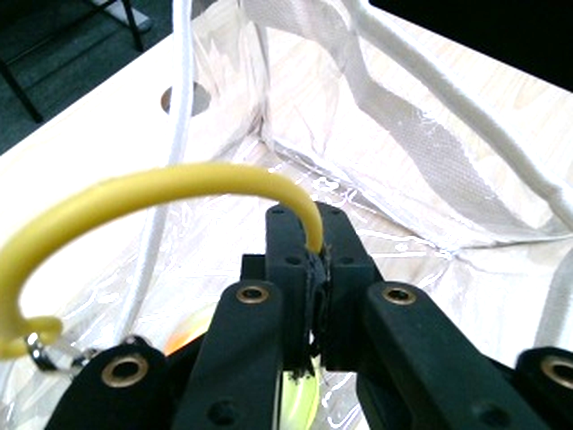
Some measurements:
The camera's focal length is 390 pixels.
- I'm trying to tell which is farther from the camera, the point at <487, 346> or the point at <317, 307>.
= point at <487, 346>
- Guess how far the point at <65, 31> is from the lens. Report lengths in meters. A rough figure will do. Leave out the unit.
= 1.38
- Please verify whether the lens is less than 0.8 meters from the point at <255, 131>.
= yes
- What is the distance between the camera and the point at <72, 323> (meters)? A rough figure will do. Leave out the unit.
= 0.27
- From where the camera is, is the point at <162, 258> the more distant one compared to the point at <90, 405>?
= yes
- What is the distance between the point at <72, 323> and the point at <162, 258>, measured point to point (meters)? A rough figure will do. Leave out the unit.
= 0.08
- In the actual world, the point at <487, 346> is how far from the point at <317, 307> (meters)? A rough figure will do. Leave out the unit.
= 0.25
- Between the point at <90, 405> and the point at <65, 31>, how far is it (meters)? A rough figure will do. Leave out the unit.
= 1.69
